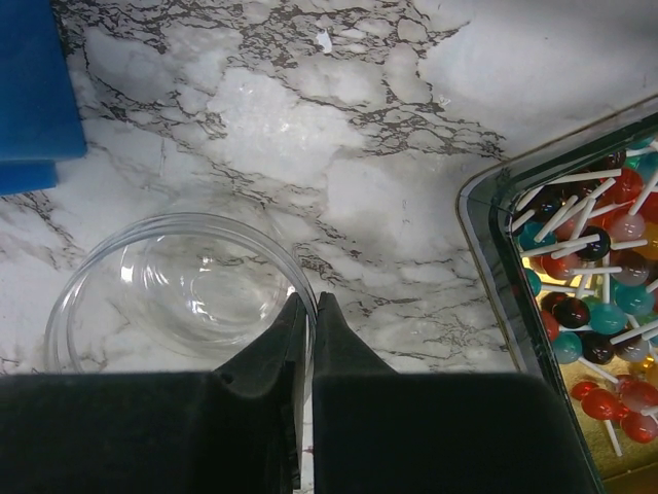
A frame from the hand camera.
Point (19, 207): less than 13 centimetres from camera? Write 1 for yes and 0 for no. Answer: 0
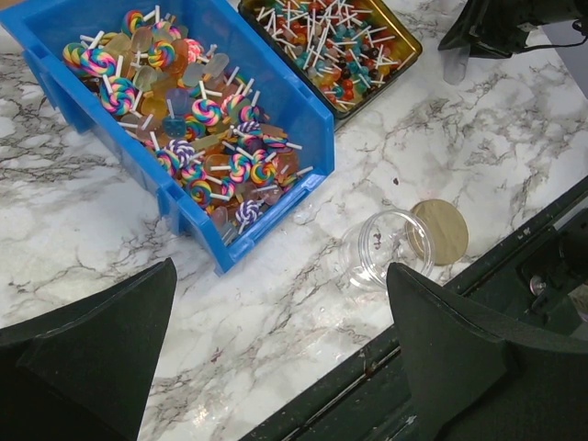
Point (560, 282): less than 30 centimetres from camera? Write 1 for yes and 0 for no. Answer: 0
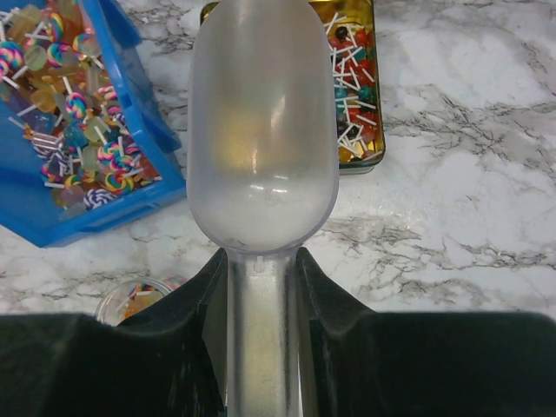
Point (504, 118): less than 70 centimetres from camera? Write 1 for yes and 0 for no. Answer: 1
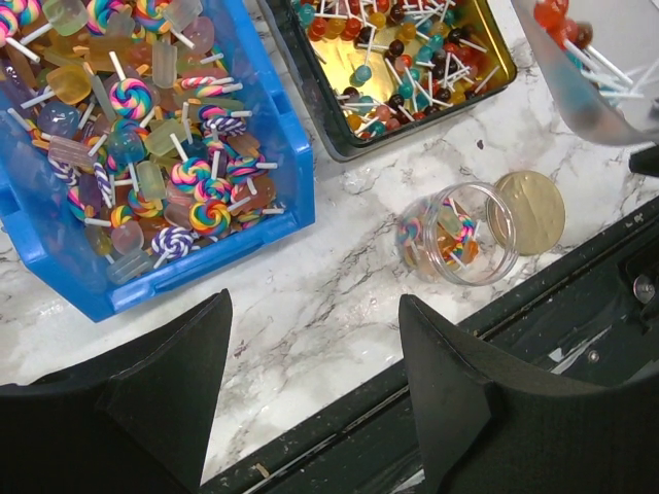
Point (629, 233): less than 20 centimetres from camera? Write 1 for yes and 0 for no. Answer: 0
